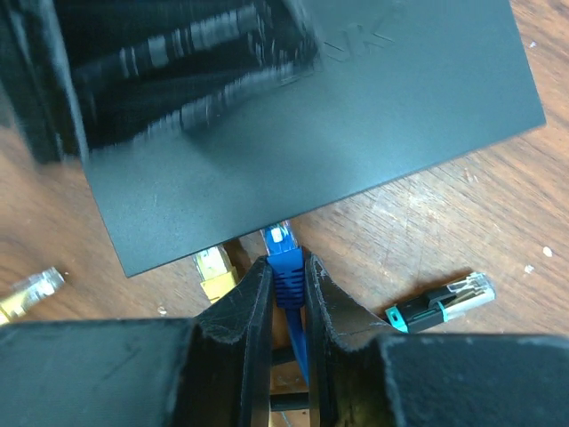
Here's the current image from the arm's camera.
[request] How far are the surface at <489, 166> and the surface at <34, 203> from each other?
[reply] 19.8 centimetres
[request] I want to know how far the surface at <511, 128> is from the camera.
[reply] 12.0 centimetres
[request] For the surface at <408, 84> and the surface at <489, 166>, whose distance to the camera is larger?
[reply] The surface at <489, 166>
[request] Let me know how far beyond the surface at <428, 127> the surface at <34, 203> sits along the viewing direction.
[reply] 3.3 centimetres
[request] Tell me the distance from the camera to the surface at <359, 141>.
[reply] 12.1 centimetres
[request] Give the 3D distance separating the surface at <511, 128> and the surface at <359, 141>.
[reply] 5.3 centimetres
[request] Where along the depth axis is the surface at <292, 213>, counting from the camera?
[reply] 12.3 centimetres
